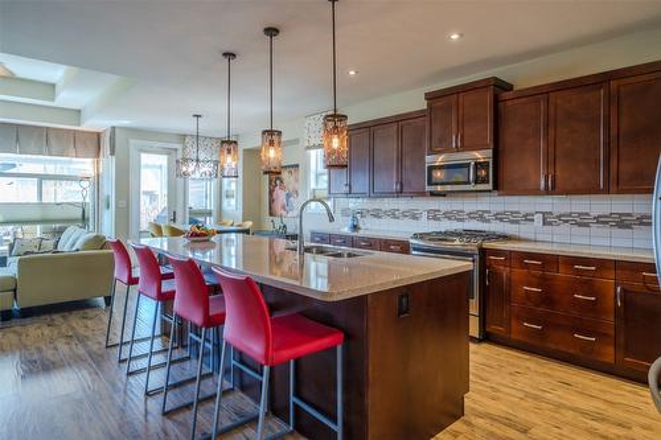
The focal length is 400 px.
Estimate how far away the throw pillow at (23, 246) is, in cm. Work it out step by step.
Edges: (10, 246), (40, 246)
Physical size ~ 39.3 cm
Size in the image = 40 - 10 = 30 px
Depth = focal length * physical size / size in the image = 400 * 39.3 / 30 = 524.0 cm
